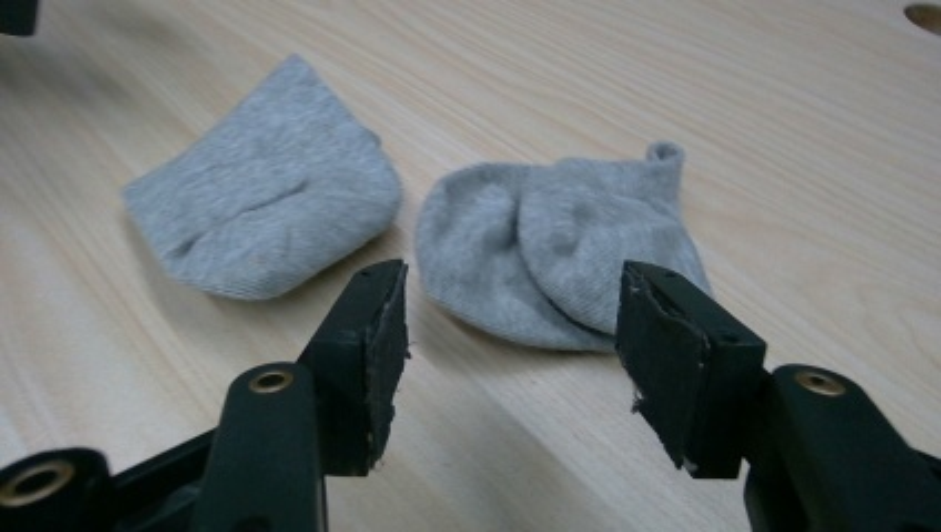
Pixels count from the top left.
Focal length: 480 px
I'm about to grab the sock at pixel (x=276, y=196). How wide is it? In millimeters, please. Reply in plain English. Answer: The width of the sock at pixel (x=276, y=196) is 84 mm.
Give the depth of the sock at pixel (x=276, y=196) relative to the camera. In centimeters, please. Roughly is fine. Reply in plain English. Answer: The distance between the lens and the sock at pixel (x=276, y=196) is 15 cm.
